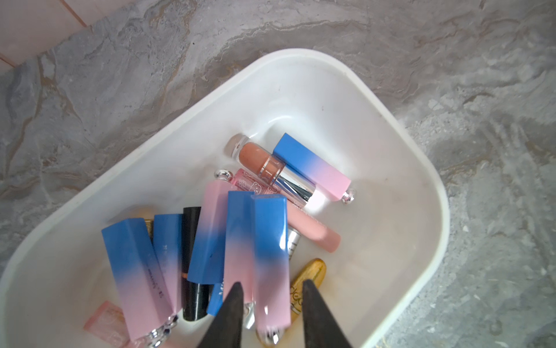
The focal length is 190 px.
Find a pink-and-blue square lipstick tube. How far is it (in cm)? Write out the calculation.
Location: (333, 183)
Edges: (278, 142), (352, 199)
Apparent span = √((352 − 278)² + (199 − 142)²) = 93 px
Physical span ≈ 8.4 cm
Distance from the camera = focal length × physical span / apparent span = 190 × 8.4 / 93 = 17.2 cm
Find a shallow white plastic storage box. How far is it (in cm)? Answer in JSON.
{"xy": [298, 93], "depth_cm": 16.2}
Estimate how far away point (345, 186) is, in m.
0.17
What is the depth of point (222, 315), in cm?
7.1
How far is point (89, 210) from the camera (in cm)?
11.2
